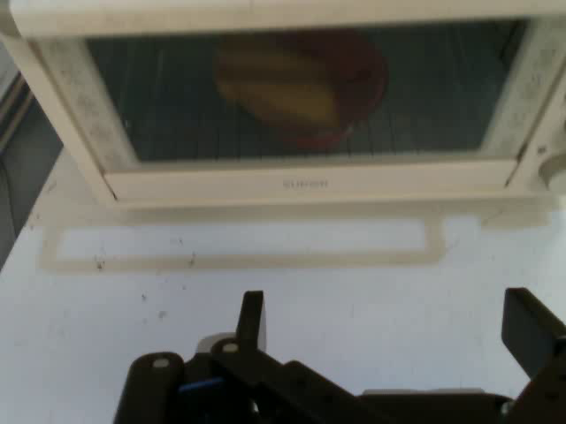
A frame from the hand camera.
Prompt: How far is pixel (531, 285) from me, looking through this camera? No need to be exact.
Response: From the viewpoint of this photo, pixel (531, 285) is 0.47 meters away.

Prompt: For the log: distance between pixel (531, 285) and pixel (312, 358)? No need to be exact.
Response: Going straight from pixel (531, 285) to pixel (312, 358) covers 0.20 meters.

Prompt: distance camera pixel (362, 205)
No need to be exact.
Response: The camera is separated from pixel (362, 205) by 0.54 meters.

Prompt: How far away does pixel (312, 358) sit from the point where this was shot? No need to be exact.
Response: Relative to the camera, pixel (312, 358) sits at a depth of 0.45 meters.

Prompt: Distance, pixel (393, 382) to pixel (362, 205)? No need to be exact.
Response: The 3D distance between pixel (393, 382) and pixel (362, 205) comes to 0.18 meters.

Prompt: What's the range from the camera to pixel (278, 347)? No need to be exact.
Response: The depth at pixel (278, 347) is 0.45 meters.

